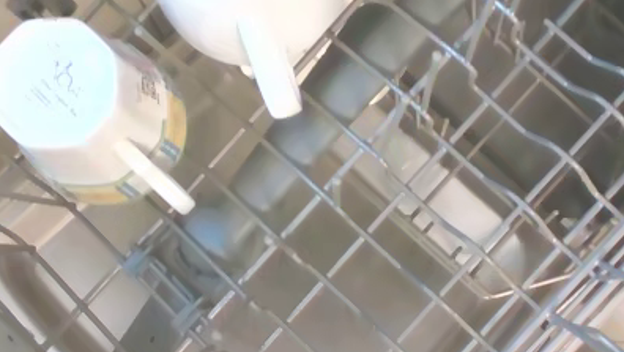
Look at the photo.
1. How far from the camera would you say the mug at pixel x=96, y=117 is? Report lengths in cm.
40.7 cm
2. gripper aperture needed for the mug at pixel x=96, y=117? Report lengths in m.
0.073 m
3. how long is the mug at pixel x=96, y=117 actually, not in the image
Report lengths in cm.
11.3 cm
